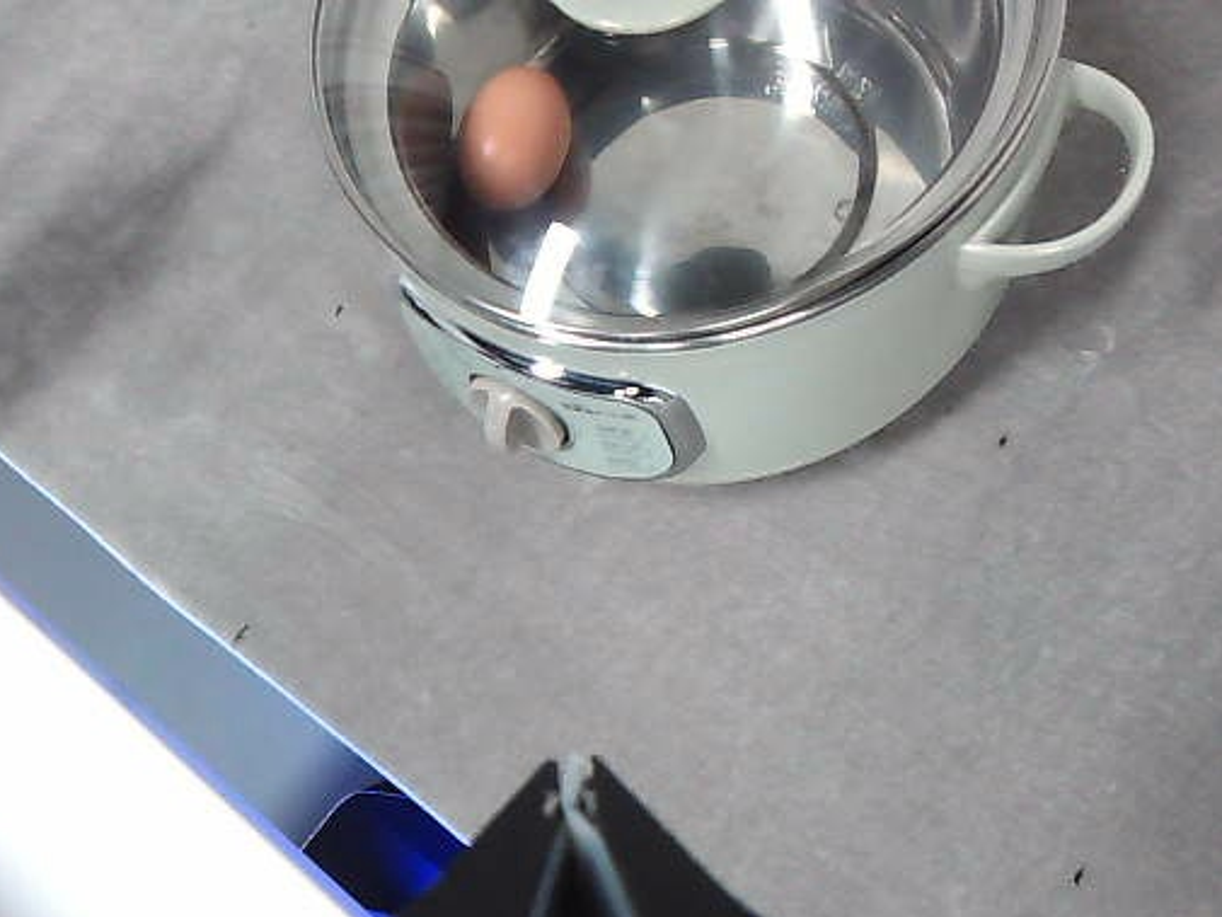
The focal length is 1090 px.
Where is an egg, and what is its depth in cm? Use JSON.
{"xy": [514, 143], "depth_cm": 42.9}
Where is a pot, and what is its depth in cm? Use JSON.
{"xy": [765, 248], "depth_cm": 43.3}
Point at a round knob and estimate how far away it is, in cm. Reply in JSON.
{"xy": [519, 422], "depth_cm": 38.2}
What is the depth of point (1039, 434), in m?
0.431
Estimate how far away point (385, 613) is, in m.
0.473
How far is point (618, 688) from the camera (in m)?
0.442
